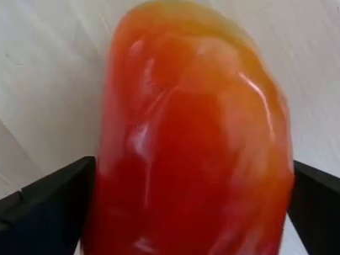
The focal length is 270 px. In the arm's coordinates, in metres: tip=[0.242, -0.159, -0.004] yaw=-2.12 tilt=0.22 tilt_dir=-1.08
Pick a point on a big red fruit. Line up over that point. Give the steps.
Big red fruit: pixel (189, 142)
Going straight down, the gripper lands at: (189, 169)
Offset right in the image ≈ -0.008 m
Offset up in the image ≈ 0.021 m
Image right, in the arm's axes = (cos(yaw), sin(yaw)) = (cos(-2.12), sin(-2.12)) = (-0.522, -0.853)
Image up, in the arm's axes = (-sin(yaw), cos(yaw)) = (0.853, -0.522)
Move = offset right * image right + offset up * image up = -0.008 * (-0.522, -0.853) + 0.021 * (0.853, -0.522) = (0.022, -0.004) m
New position = tip + move = (0.242, -0.159) + (0.022, -0.004) = (0.264, -0.163) m
Distance to move = sqrt(0.022^2 + (-0.004)^2) = 0.022 m
Already lined up (within 0.02 m)? 0.022 >= 0.02, so no
